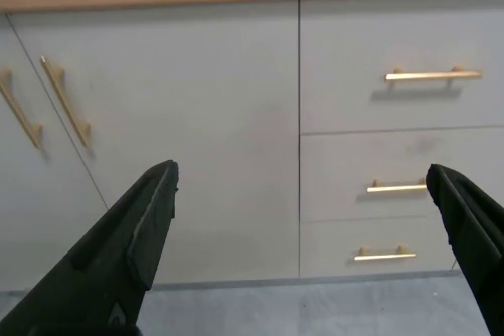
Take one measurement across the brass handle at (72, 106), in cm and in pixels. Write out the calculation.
True size ≈ 13.9 cm
Edge pixels: (49, 59), (90, 141)
Size in pixels = √((90 − 49)² + (141 − 59)²) = 92 px
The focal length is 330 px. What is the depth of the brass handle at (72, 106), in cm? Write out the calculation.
Distance = focal length × true size ÷ size in pixels = 330 × 13.9 ÷ 92 = 49.9 cm
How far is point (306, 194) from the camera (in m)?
0.651
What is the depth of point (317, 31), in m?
0.448
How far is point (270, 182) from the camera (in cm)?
62.5
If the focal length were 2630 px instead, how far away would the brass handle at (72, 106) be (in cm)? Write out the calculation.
Distance = focal length × true size ÷ size in pixels = 2630 × 13.9 ÷ 92 = 397.4 cm
